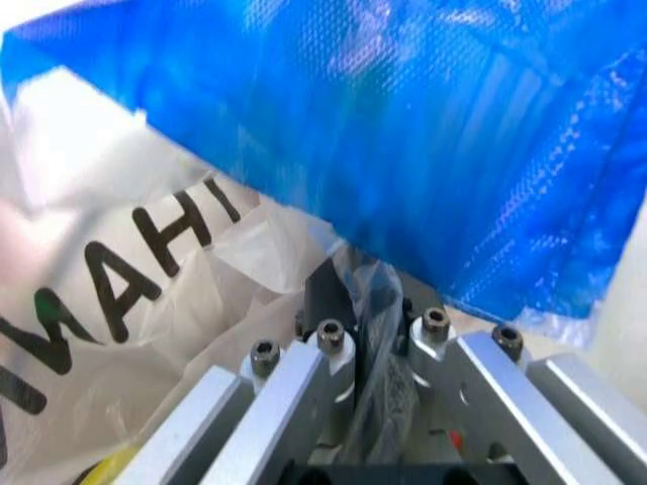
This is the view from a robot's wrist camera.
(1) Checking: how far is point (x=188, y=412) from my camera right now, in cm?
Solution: ~6.6 cm
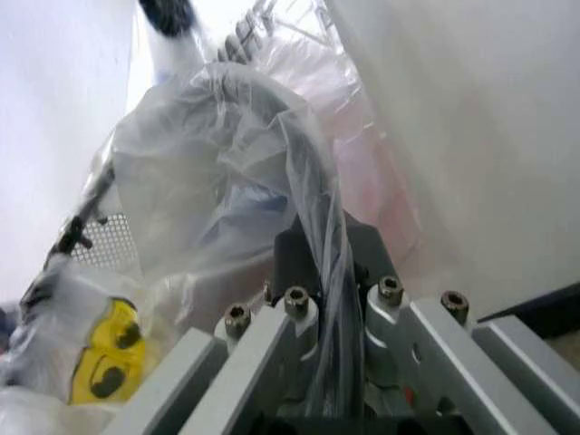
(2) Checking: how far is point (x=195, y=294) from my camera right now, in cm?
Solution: ~17.0 cm
